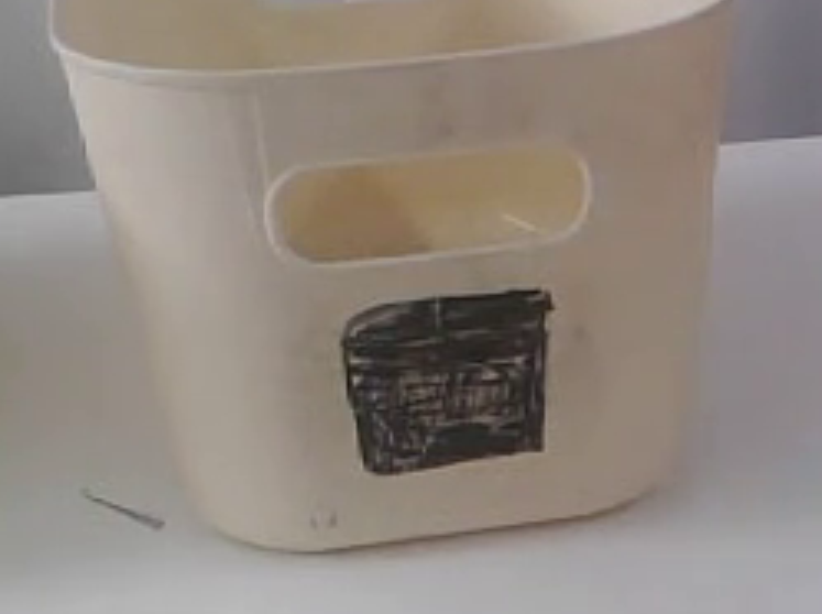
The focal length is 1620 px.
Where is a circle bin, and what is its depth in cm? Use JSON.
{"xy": [411, 219], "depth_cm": 61.4}
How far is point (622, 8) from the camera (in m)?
0.528
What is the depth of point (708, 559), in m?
0.449
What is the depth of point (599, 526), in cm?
46.7
